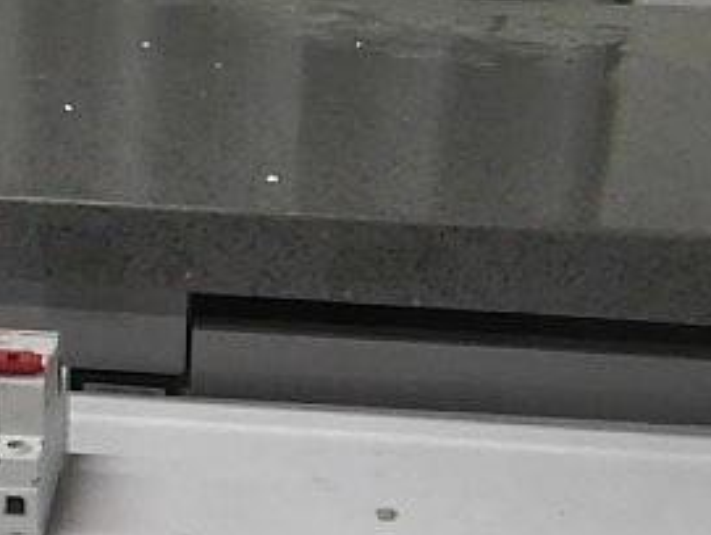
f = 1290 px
| the point at (303, 339) camera distance (centimetres) | 58.8 |
| closer to camera (the point at (289, 460) vs the point at (539, 14)) | point at (289, 460) |
| Euclidean the point at (158, 171)–the point at (620, 247) (centimetres) | 20.4 |
